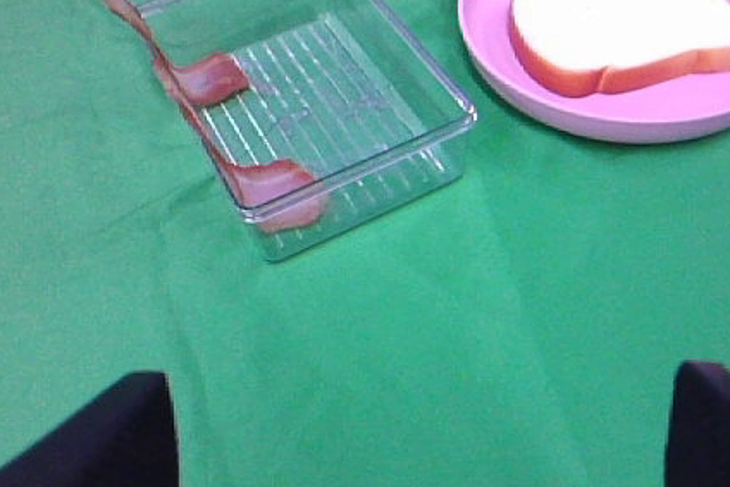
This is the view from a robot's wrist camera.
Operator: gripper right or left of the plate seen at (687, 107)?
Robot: Left
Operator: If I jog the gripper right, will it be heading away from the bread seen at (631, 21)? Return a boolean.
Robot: False
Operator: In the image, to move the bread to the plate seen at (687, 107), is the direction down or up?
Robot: Down
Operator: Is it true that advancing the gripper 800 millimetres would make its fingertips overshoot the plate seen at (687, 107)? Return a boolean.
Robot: True
